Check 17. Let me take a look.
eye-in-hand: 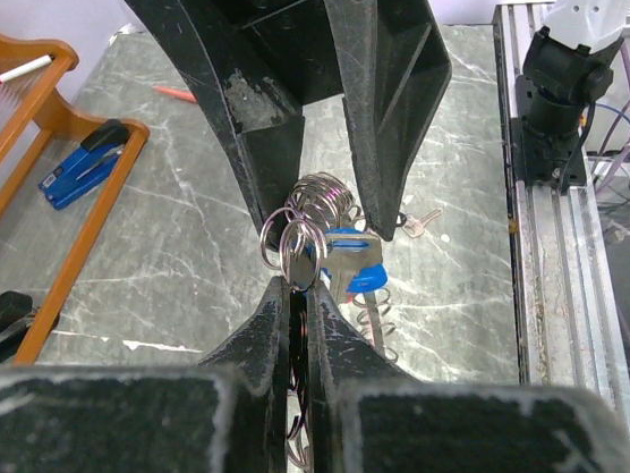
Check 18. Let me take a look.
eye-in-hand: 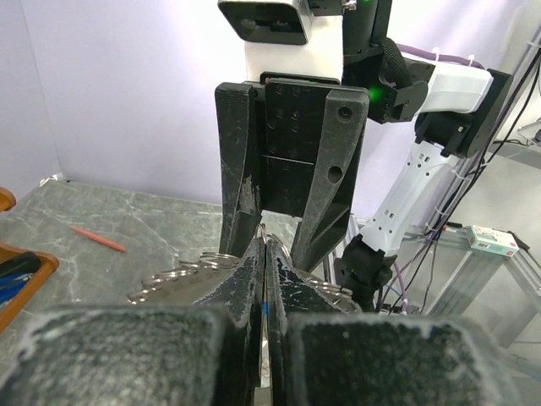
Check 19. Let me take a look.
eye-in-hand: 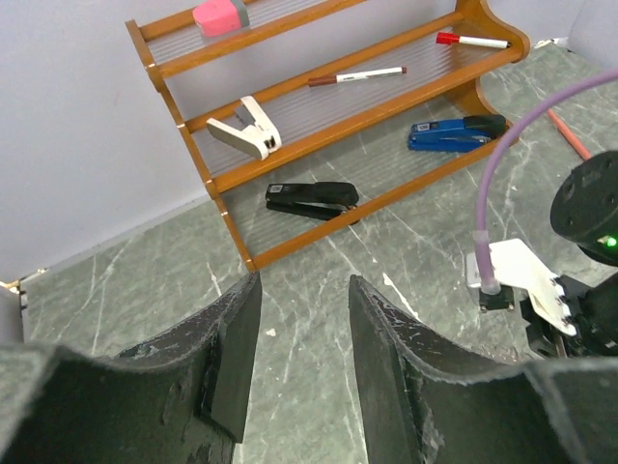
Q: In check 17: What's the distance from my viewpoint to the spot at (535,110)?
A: 56.1 cm
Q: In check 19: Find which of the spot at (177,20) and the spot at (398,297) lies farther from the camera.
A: the spot at (398,297)
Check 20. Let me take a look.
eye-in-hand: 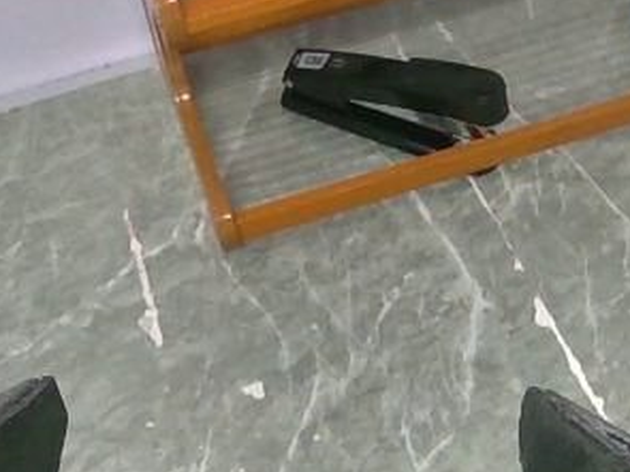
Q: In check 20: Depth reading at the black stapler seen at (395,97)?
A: 54.0 cm
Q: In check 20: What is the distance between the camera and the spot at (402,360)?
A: 49.3 cm
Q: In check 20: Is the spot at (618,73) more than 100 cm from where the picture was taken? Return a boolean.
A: false
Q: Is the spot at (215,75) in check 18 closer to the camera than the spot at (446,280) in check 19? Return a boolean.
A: false
